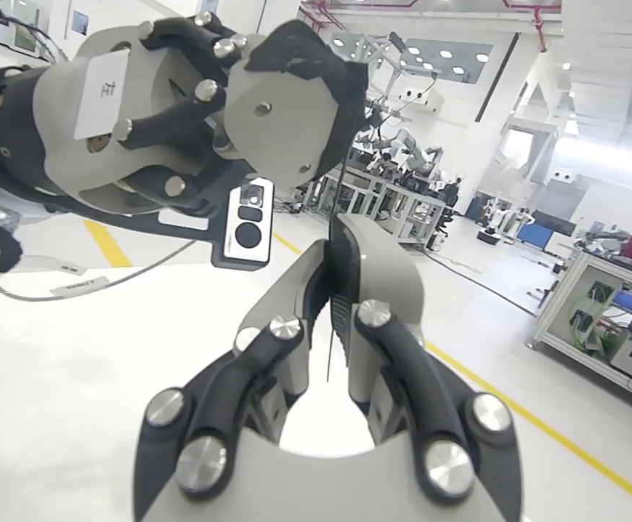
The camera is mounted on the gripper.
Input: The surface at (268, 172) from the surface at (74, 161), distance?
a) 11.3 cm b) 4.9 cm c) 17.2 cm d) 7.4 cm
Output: d)
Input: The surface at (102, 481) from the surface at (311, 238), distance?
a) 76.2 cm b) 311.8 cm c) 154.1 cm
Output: b)
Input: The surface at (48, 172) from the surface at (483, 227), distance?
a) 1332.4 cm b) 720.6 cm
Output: b)
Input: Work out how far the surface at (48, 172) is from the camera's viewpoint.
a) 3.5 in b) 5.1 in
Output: b)
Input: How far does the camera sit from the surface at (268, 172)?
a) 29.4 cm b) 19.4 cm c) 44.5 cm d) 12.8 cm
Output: d)
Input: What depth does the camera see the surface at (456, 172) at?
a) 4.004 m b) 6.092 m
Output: b)
